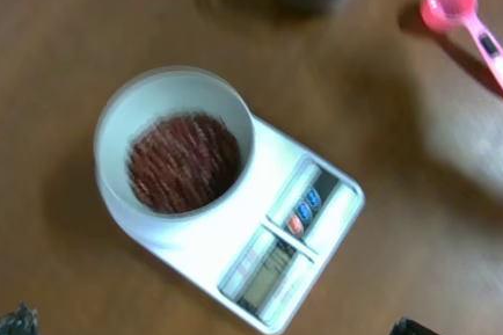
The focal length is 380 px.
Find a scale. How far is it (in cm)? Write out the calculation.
Location: (257, 271)
Opposite edges: (202, 288), (303, 147)
Apparent size = √((303 − 202)² + (288 − 147)²) = 173 px
True size ≈ 15.4 cm
Depth = focal length × true size / apparent size = 380 × 15.4 / 173 = 33.8 cm
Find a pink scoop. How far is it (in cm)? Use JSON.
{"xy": [453, 11], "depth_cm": 37.6}
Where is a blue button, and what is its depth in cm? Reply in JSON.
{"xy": [314, 198], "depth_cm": 33.2}
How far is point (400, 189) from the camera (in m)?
0.348
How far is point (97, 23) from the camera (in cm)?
42.4
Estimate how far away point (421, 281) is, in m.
0.327
